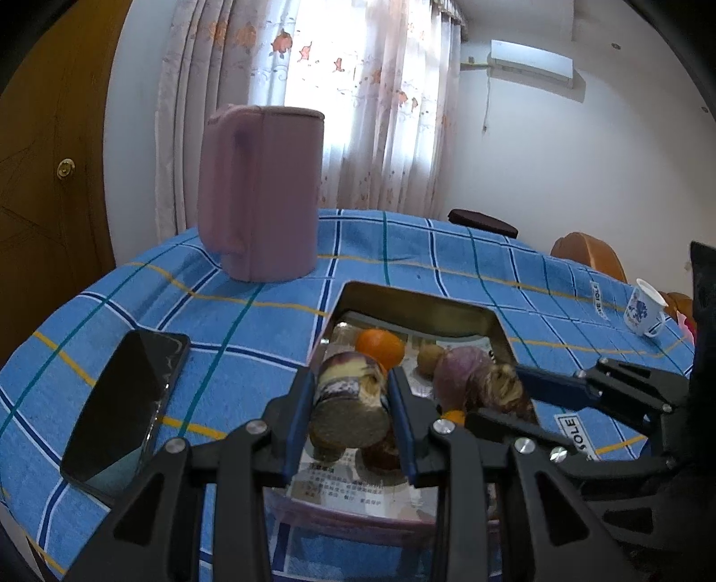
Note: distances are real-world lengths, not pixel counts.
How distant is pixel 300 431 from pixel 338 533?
7.4 centimetres

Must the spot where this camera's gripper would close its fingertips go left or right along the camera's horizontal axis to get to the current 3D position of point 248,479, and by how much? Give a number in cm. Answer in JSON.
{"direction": "left", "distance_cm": 2.5}

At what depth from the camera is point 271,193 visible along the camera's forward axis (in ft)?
0.92

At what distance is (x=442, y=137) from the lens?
1.94m

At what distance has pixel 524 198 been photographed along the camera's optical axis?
2008 millimetres

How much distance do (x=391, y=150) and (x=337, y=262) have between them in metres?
1.43

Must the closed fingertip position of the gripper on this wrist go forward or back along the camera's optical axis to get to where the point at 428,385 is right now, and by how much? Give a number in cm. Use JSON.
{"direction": "forward", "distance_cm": 8.0}

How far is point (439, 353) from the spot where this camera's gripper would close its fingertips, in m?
0.11

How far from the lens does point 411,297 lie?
0.25 meters

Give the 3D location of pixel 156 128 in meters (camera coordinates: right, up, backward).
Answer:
(-0.531, 0.488, -0.490)

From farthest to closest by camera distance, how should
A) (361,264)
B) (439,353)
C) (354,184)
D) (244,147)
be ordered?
(354,184) > (361,264) > (244,147) > (439,353)

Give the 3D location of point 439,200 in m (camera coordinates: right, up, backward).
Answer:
(0.834, 0.983, -2.327)

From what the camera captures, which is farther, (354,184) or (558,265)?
(354,184)

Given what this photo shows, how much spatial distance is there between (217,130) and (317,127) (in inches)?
5.05

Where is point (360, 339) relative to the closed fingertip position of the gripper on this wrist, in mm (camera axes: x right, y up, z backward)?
(8, 9, -79)

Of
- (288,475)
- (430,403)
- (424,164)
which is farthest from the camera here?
(424,164)

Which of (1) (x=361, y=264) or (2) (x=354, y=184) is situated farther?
(2) (x=354, y=184)

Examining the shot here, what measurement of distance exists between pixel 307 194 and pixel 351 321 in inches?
6.57

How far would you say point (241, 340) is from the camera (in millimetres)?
228

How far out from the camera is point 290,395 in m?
0.10

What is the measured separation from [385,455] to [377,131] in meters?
1.52

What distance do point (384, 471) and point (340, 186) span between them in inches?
55.85

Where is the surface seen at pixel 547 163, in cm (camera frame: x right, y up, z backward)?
(178.5, 128.8, -172.9)

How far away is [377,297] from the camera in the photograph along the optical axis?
0.26 meters

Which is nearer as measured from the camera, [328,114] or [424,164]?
[328,114]

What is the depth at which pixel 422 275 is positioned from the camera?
0.39m

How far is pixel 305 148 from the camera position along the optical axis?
0.908 ft
